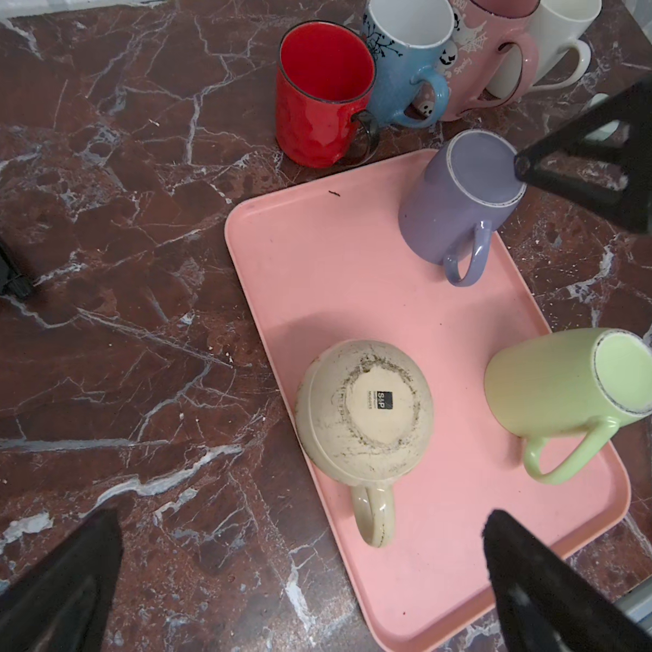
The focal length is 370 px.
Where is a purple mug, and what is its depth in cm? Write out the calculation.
Pixel: (466, 195)
Edges: (422, 173), (499, 226)
Span in pixels = sqrt((499 - 422)**2 + (226 - 173)**2) = 93 px
Real span ~ 7.9 cm
Distance from the camera = focal length * real span / span in pixels = 370 * 7.9 / 93 = 31.4 cm
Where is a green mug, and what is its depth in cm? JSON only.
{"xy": [567, 383], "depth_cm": 26.8}
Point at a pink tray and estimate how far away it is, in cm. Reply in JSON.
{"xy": [335, 281], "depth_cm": 35.6}
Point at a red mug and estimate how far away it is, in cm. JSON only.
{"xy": [325, 75], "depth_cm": 36.9}
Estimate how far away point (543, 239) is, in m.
0.41
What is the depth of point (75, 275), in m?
0.33
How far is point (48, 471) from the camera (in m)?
0.28
